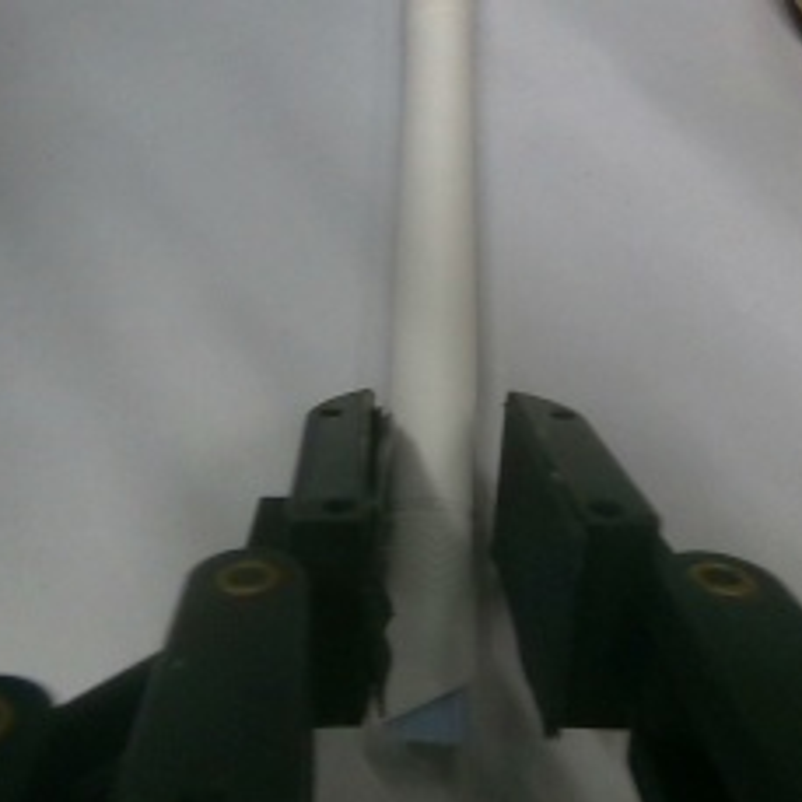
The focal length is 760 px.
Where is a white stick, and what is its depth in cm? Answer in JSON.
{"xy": [432, 358], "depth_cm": 10.0}
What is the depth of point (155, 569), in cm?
10.8
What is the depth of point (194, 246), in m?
0.129
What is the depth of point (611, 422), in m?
0.117
